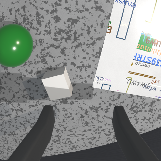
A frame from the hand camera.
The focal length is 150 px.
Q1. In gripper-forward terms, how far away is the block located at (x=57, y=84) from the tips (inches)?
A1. Looks like 0.9 inches.

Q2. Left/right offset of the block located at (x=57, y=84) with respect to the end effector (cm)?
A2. Close to 2.5 centimetres to the left.

